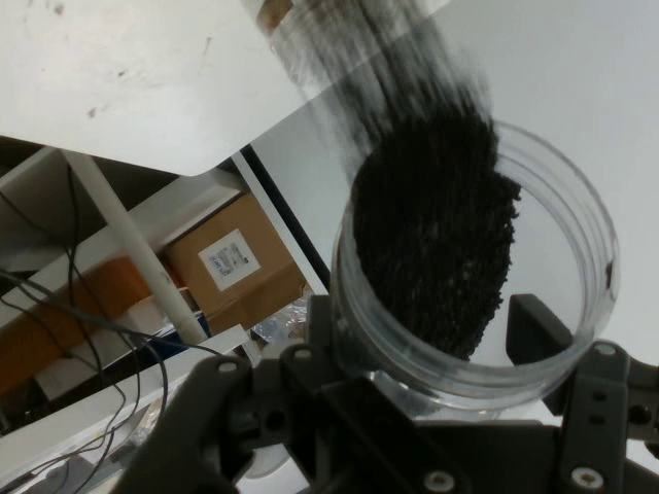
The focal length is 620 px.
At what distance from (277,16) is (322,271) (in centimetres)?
62.2

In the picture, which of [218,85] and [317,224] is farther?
[317,224]

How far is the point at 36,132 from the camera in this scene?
455mm

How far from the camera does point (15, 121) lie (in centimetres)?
42.9

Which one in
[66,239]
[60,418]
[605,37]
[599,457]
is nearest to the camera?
[599,457]

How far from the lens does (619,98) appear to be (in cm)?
75.0

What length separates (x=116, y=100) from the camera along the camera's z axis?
1.575 feet

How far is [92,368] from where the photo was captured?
1208 millimetres

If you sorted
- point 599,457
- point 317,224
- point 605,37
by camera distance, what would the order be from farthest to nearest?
point 317,224 > point 605,37 > point 599,457

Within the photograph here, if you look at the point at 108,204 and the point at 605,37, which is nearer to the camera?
the point at 605,37

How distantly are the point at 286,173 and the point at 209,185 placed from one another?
29.3 centimetres

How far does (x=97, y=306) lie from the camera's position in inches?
45.14

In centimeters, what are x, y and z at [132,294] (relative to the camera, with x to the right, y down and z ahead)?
(-35.9, 8.8, 113.1)

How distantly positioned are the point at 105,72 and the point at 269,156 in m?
0.47

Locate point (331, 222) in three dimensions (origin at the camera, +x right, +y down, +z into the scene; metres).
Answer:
(0.000, -0.033, 0.886)

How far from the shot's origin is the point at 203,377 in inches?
5.22

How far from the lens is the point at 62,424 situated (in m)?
0.68

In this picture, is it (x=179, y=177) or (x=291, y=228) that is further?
(x=179, y=177)

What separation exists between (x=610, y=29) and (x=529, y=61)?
0.310ft

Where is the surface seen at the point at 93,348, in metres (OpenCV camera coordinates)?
(-0.437, 0.188, 1.152)

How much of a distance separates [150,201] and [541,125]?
708mm

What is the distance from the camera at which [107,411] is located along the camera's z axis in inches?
28.78

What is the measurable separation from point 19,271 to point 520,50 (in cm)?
125.2
